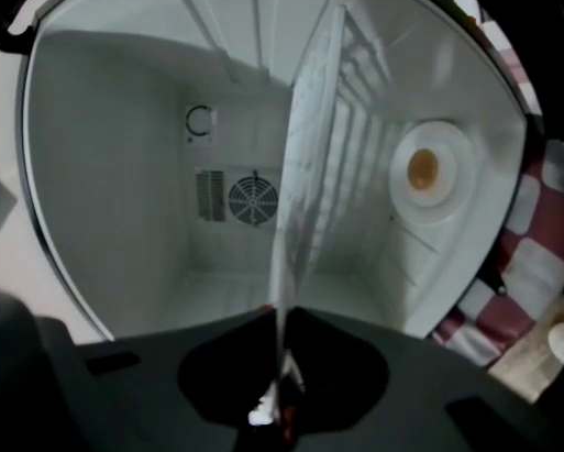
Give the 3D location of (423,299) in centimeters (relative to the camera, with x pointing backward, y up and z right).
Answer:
(-18.3, -10.7, 20.6)

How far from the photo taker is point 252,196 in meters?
0.259

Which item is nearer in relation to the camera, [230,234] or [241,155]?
[241,155]

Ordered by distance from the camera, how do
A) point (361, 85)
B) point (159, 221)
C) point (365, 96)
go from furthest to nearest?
1. point (159, 221)
2. point (365, 96)
3. point (361, 85)

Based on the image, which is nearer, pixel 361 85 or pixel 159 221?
pixel 361 85

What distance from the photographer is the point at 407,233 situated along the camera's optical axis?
22.8cm

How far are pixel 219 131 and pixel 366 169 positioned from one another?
0.251 metres

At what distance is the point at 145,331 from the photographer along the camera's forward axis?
0.536 feet

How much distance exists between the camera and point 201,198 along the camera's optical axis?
263mm

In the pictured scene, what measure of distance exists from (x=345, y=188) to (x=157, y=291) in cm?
34.9

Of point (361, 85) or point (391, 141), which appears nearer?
point (361, 85)

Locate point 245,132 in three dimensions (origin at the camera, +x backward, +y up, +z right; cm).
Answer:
(-22.5, 13.8, -5.4)

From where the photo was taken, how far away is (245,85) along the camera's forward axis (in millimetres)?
183

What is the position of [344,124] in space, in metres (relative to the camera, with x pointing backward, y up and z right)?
(-0.233, 0.163, 0.099)

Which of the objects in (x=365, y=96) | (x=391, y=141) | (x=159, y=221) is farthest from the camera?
(x=391, y=141)

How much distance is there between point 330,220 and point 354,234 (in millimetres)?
65

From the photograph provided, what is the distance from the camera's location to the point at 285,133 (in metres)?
0.229

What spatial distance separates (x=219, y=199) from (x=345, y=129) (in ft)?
0.778

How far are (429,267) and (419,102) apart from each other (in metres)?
0.219

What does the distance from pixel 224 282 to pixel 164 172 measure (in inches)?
8.97

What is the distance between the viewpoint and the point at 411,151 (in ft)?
0.638

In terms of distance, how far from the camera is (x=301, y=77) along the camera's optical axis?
0.147 metres

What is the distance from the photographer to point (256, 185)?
0.833 ft
